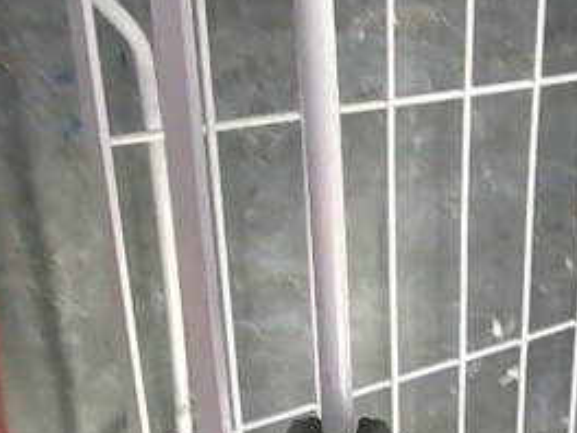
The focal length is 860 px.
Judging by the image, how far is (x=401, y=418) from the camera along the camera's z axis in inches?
12.68

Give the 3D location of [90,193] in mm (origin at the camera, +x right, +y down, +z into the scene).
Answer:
(-55, -6, 248)

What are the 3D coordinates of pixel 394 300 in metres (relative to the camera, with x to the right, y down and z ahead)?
(0.039, 0.031, 0.307)

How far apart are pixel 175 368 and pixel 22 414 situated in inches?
1.88

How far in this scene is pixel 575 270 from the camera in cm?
34.8

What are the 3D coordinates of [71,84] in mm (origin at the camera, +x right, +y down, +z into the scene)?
(-58, -35, 240)

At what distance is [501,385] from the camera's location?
1.127 ft

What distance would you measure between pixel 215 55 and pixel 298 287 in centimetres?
8.0

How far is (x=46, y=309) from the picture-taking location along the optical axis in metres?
0.250

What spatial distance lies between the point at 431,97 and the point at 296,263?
2.89 inches

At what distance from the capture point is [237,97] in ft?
0.861

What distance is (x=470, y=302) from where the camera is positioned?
0.325m

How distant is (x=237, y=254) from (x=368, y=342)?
0.065 m

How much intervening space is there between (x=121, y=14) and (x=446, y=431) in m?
0.200

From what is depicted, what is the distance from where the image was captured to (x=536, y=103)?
31.7cm

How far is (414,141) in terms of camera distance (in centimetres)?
29.6

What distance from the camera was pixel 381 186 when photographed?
11.56 inches
